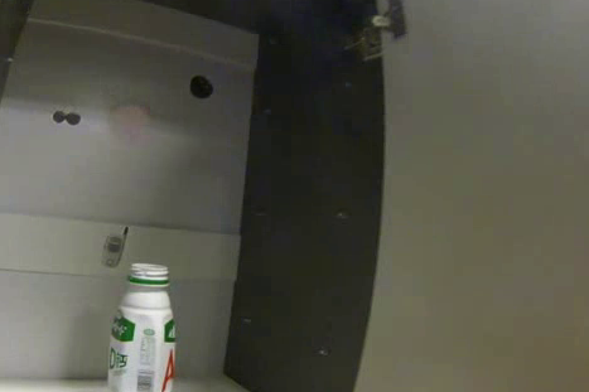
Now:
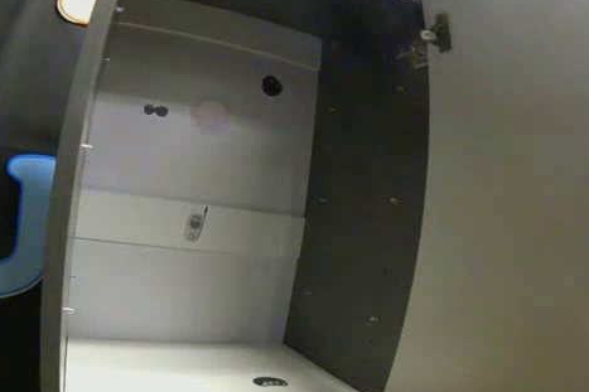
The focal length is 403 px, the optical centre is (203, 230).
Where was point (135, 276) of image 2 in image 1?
[48, 309]
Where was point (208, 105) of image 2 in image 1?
[127, 110]
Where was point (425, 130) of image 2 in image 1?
[379, 130]
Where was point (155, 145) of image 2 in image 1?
[66, 157]
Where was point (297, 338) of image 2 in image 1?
[238, 371]
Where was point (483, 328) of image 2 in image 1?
[462, 365]
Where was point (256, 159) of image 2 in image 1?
[182, 169]
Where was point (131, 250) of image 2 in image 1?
[41, 279]
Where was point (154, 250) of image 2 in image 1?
[68, 278]
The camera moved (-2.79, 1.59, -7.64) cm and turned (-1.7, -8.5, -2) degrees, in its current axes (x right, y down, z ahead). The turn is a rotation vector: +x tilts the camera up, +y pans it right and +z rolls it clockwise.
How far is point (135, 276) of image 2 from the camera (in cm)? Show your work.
In image 1: (48, 309)
Lens distortion: too large to triangulate
Estimated depth ≈ 58.0 cm
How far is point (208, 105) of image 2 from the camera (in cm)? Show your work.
In image 1: (127, 110)
Lens distortion: too large to triangulate
Estimated depth ≈ 59.5 cm
